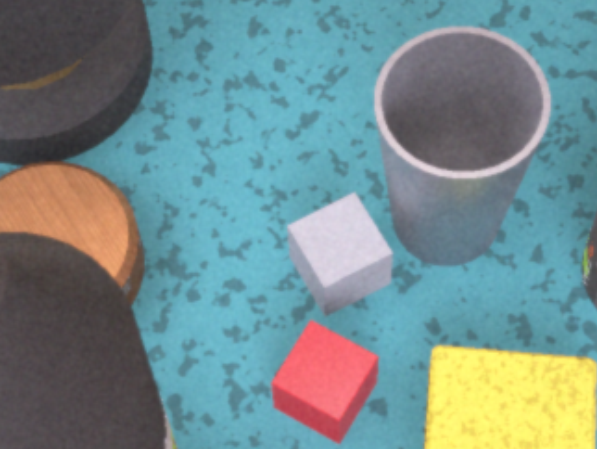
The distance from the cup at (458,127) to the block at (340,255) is 82 mm.
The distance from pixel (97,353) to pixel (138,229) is 269 mm.
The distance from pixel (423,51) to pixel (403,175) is 55 mm.
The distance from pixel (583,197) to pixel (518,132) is 78 mm.
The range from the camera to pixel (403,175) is 660 mm.
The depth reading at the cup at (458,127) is 726 mm.
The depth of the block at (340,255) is 708 mm.
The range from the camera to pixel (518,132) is 694 mm.
